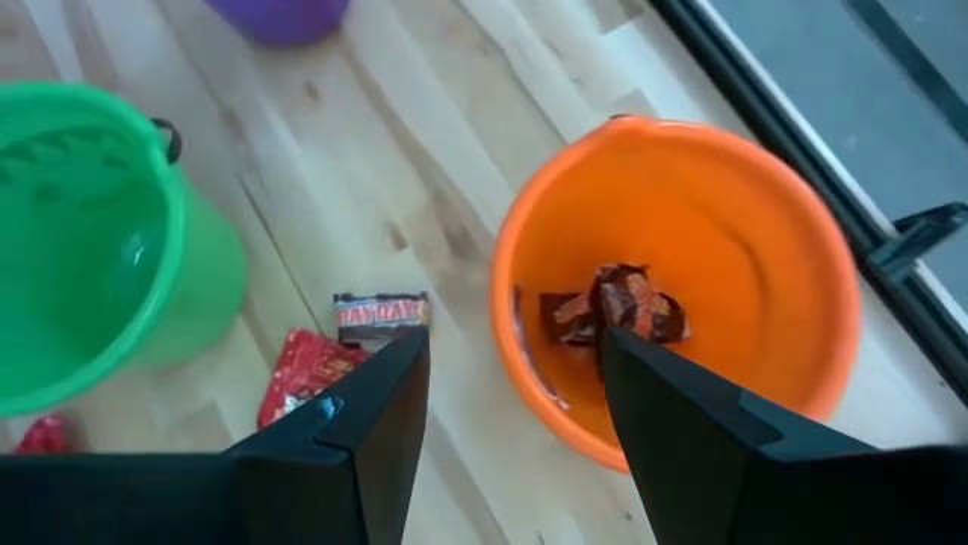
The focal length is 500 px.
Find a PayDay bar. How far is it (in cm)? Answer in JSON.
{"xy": [378, 315], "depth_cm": 33.8}
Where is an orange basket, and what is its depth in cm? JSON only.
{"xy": [682, 273], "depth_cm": 32.6}
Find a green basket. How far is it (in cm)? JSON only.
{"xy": [91, 227], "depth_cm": 34.1}
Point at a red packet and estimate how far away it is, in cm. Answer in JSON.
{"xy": [303, 371], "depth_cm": 34.7}
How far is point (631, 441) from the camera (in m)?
0.093
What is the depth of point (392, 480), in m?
0.076
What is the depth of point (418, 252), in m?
0.368
